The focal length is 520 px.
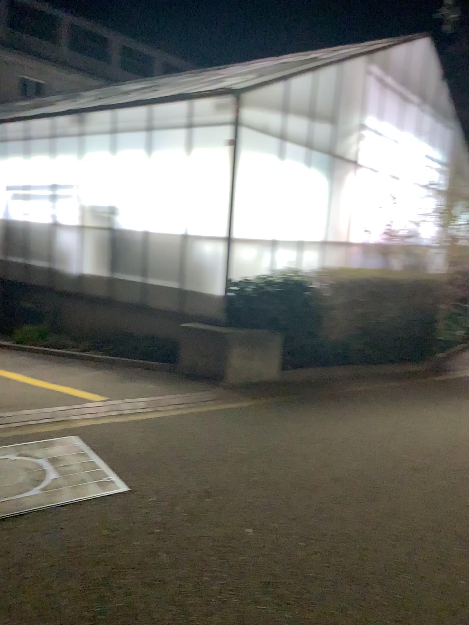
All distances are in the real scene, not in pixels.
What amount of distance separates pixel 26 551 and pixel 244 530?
4.05 feet

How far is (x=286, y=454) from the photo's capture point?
4410 millimetres

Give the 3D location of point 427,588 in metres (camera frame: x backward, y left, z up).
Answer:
(-2.74, -1.02, -1.50)

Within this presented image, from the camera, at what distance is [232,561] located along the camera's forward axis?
2828mm

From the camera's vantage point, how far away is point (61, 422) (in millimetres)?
4445

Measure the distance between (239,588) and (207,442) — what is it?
195 centimetres

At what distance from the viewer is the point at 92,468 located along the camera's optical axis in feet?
12.3

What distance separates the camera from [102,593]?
2.49 m

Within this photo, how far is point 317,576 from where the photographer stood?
2.77 m

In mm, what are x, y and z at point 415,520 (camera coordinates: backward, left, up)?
(-3453, -1210, -1429)

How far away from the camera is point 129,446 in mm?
4234

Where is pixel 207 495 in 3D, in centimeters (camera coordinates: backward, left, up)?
(-357, 18, -131)

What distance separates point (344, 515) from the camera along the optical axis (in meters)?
3.44

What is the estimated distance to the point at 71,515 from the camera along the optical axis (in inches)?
124
